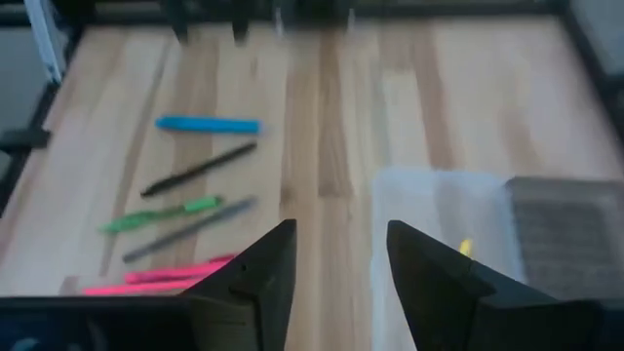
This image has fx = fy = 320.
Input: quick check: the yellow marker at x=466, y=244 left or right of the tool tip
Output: Right.
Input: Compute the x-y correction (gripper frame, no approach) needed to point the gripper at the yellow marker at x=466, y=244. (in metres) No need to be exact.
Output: 0.15 m right, 0.12 m down.
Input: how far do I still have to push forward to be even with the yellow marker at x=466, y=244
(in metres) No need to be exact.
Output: 0.18 m.
